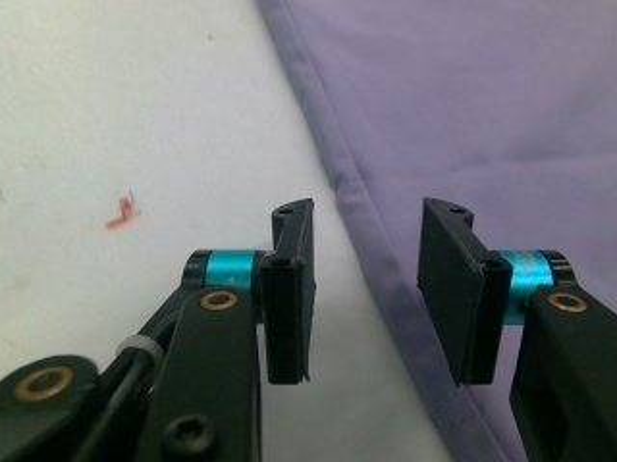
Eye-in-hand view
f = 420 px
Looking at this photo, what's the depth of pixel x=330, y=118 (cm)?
Approx. 15.7 centimetres
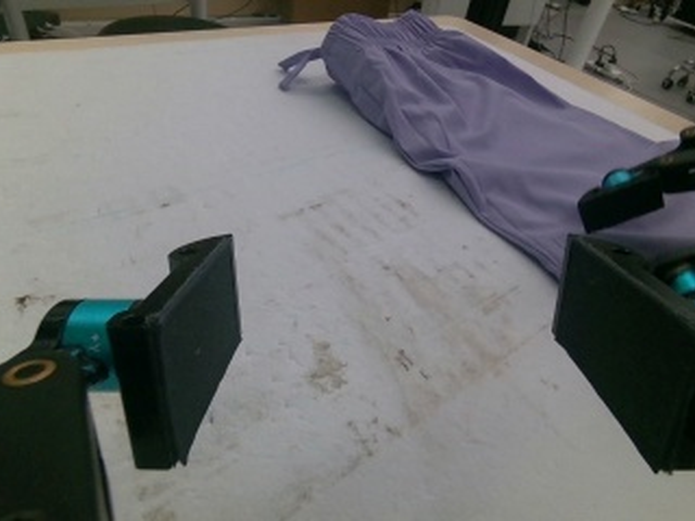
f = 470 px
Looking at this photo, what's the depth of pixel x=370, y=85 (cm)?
Approx. 31.5 centimetres
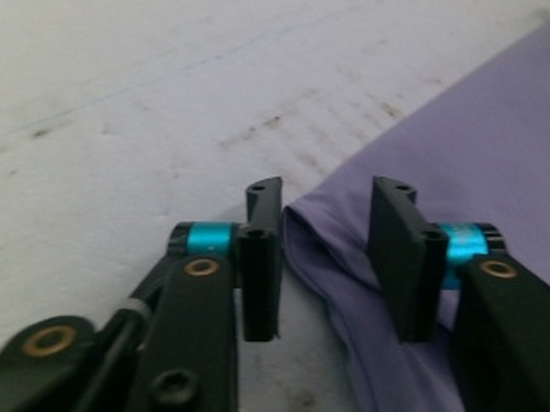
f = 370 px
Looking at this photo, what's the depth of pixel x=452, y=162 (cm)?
Approx. 13.0 centimetres
